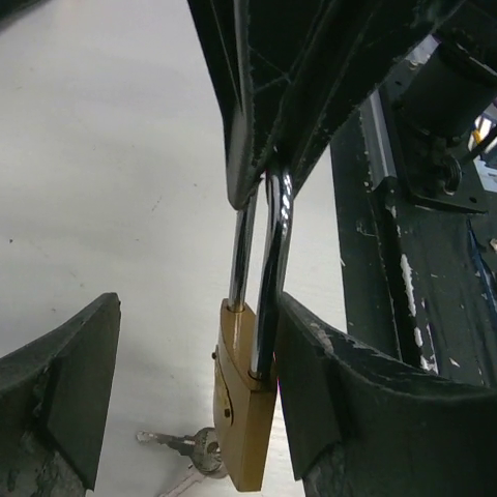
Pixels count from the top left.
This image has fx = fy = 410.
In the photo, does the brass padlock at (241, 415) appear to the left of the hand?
No
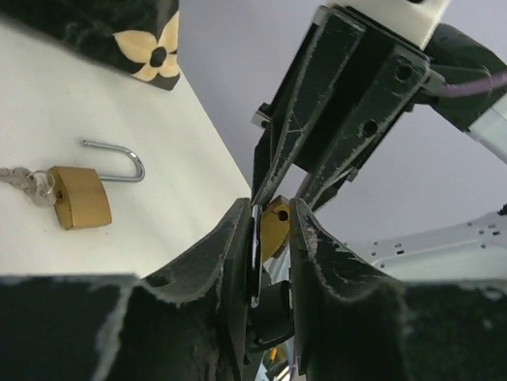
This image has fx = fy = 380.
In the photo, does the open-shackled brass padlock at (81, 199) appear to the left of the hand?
Yes
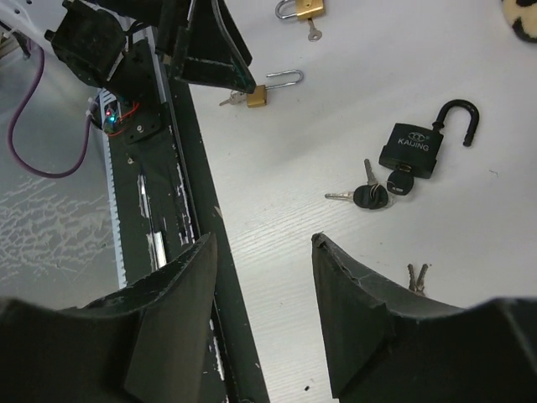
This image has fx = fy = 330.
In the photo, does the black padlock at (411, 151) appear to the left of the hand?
No
